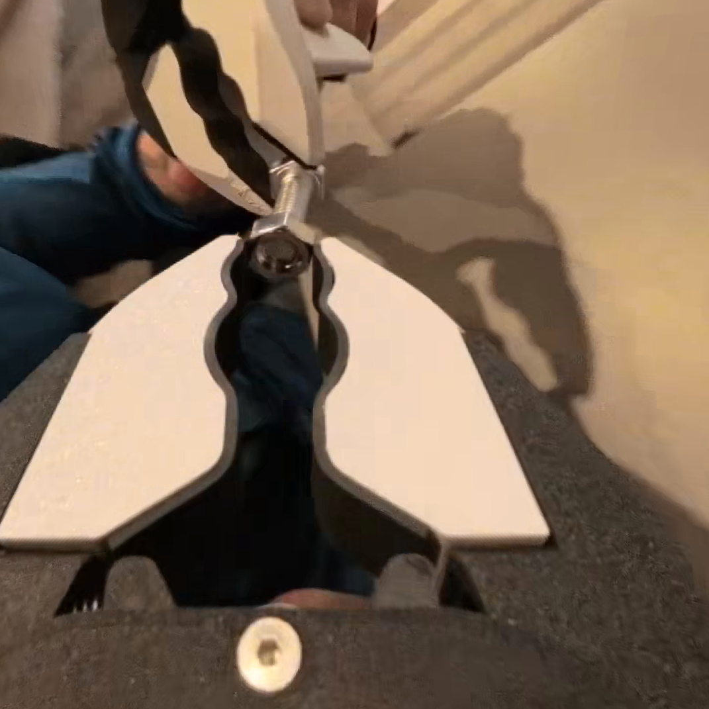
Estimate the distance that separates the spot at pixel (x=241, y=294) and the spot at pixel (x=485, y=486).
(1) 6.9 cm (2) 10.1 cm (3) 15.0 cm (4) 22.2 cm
1
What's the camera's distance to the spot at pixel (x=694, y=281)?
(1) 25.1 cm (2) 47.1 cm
1
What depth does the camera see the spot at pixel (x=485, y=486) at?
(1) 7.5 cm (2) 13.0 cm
1
